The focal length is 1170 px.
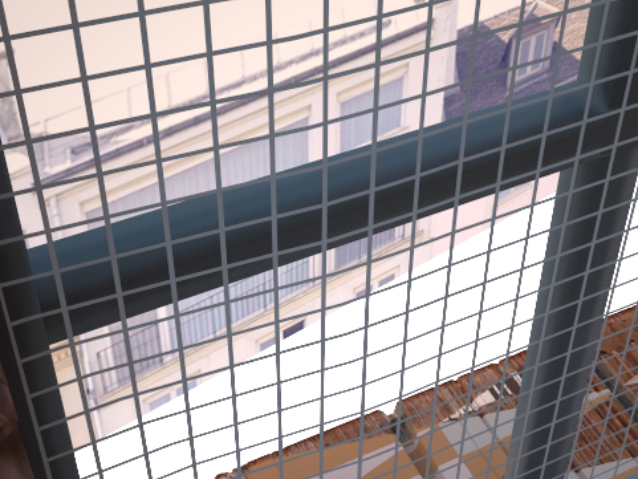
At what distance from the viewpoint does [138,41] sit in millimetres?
4799

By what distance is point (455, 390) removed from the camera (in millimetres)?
932

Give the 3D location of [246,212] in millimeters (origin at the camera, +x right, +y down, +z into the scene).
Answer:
(-28, -11, 461)

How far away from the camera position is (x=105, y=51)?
4727 millimetres

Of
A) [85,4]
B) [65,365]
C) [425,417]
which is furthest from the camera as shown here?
[65,365]

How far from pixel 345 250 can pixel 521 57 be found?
1465 mm

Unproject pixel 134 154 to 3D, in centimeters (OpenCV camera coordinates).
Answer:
(-80, -37, 516)

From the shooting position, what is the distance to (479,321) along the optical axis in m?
0.52

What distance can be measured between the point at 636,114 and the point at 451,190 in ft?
0.32

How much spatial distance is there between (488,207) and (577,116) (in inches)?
265

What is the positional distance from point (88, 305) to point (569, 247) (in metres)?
0.25

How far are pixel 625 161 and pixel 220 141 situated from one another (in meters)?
4.95

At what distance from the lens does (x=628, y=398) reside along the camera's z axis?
933 mm

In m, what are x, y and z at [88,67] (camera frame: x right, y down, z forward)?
(-0.92, -0.69, 4.72)

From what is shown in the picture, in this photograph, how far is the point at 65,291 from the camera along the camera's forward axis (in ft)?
1.42

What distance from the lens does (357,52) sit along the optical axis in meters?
5.62

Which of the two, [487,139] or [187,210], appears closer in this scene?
[187,210]

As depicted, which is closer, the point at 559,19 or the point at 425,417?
the point at 425,417

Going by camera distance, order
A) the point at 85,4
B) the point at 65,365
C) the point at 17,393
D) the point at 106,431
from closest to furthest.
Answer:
the point at 17,393, the point at 85,4, the point at 65,365, the point at 106,431

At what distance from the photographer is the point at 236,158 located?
5.56 meters

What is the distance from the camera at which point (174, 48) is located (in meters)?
4.93

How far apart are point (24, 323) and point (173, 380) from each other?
5.94m

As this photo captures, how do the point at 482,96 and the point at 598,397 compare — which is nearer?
the point at 598,397
